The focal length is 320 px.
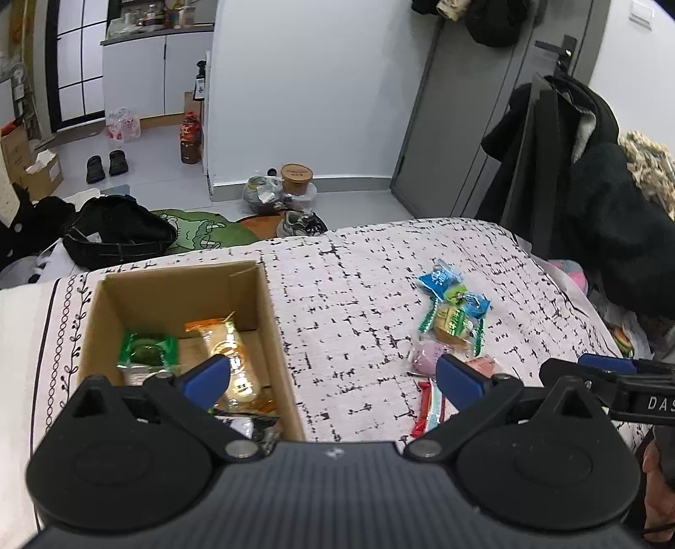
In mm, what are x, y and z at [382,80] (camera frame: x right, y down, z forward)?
(218, -893, 1178)

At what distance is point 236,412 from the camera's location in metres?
0.246

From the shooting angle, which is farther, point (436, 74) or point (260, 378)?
point (436, 74)

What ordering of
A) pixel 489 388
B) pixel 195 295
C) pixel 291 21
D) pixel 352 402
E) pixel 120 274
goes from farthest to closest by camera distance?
pixel 291 21 > pixel 352 402 > pixel 195 295 > pixel 120 274 > pixel 489 388

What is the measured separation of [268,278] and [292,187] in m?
0.943

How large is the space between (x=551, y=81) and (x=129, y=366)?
2.903 ft

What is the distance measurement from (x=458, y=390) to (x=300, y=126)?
1343 millimetres

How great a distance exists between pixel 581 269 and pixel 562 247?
5.8 cm

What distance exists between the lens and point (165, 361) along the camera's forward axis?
25.6 cm

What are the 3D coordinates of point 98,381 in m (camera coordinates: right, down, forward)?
(-0.071, 0.030, 0.072)

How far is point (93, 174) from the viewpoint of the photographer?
1235 mm

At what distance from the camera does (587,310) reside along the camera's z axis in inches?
16.32

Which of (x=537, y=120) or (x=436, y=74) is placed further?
(x=436, y=74)

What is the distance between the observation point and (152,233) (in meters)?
0.907

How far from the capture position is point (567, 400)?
0.070 m

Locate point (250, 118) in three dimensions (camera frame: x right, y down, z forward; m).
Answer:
(-0.342, -0.668, 1.132)

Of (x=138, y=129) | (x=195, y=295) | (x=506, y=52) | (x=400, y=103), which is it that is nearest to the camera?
(x=195, y=295)

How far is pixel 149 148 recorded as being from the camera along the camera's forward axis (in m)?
1.591

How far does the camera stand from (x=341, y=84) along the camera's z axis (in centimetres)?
114.2

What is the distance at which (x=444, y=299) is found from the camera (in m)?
0.392

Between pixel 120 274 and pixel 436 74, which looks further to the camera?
pixel 436 74

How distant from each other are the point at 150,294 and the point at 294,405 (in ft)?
0.555

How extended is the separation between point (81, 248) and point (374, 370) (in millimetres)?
875
